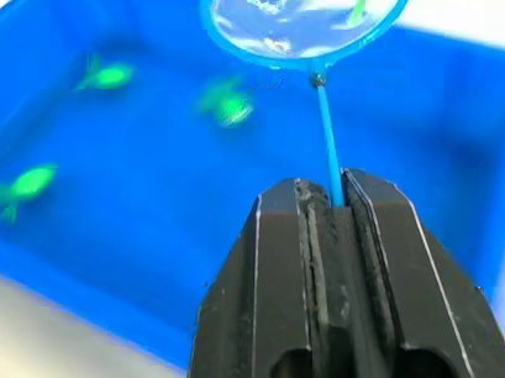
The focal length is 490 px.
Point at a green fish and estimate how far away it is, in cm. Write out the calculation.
Pixel: (111, 77)
Endpoints: (87, 72), (132, 72)
Apparent span = 132 - 87 = 45 px
Real span ≈ 3.1 cm
Distance = focal length × real span / apparent span = 490 × 3.1 / 45 = 33.8 cm
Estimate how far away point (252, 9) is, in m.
0.183
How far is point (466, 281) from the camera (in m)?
0.063
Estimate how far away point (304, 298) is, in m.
0.060
